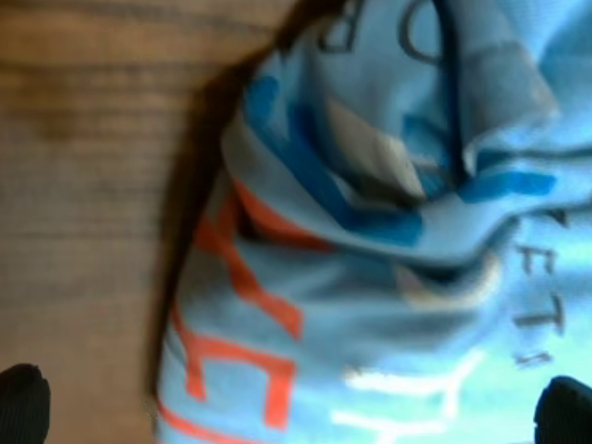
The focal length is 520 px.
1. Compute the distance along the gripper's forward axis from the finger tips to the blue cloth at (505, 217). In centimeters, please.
3.3 centimeters
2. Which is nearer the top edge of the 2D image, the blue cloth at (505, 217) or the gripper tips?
The blue cloth at (505, 217)
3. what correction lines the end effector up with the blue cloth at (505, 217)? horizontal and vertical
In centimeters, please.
Right: 4.8 centimeters; up: 2.0 centimeters
